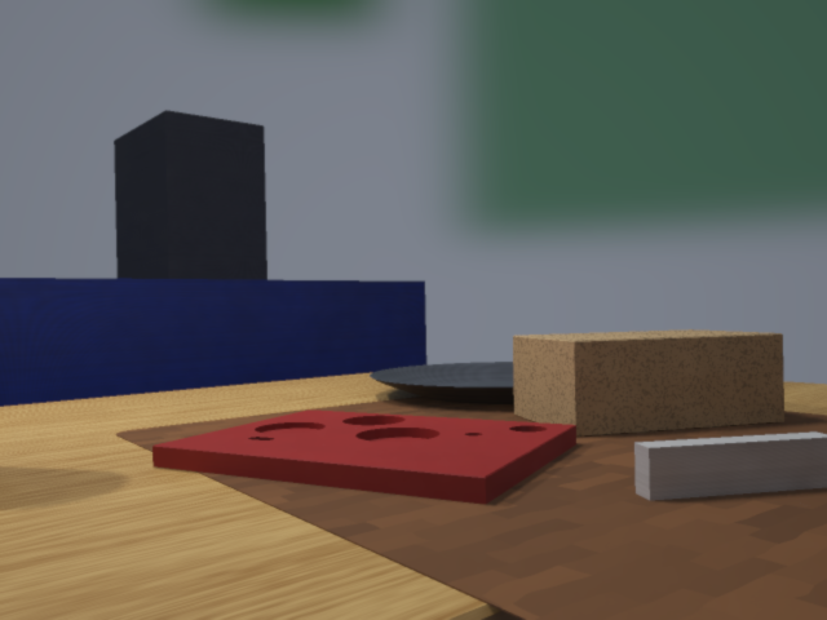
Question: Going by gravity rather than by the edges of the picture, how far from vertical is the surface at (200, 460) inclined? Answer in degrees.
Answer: 0

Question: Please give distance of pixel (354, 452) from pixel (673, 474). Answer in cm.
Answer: 13.3

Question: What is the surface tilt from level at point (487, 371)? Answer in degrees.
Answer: 22

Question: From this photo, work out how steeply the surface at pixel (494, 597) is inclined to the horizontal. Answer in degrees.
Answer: 2

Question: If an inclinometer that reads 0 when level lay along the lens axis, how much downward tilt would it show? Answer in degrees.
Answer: 0

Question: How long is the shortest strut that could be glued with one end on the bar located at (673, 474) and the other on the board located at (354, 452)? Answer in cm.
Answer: 4.7

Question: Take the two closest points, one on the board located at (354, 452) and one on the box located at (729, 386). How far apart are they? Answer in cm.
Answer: 1.9

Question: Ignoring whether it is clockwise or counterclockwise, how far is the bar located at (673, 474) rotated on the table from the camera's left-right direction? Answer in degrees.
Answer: 10

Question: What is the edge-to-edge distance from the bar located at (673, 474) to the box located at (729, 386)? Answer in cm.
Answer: 11.8

